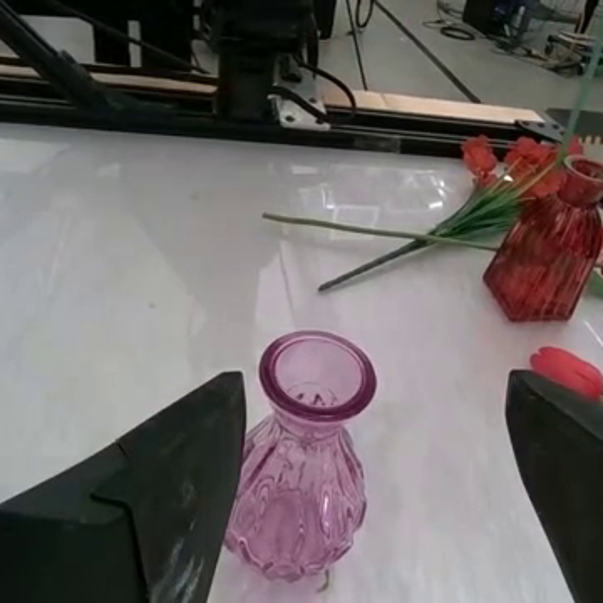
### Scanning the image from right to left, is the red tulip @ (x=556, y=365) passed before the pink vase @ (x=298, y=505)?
yes

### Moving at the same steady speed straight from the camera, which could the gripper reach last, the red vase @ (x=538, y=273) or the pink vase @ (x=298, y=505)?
the red vase

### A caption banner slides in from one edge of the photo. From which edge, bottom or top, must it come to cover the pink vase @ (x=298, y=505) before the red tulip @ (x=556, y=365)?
bottom

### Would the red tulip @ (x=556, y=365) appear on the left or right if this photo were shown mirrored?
left

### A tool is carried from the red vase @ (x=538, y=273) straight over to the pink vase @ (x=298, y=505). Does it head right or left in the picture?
left

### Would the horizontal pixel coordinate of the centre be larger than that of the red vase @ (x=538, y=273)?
no

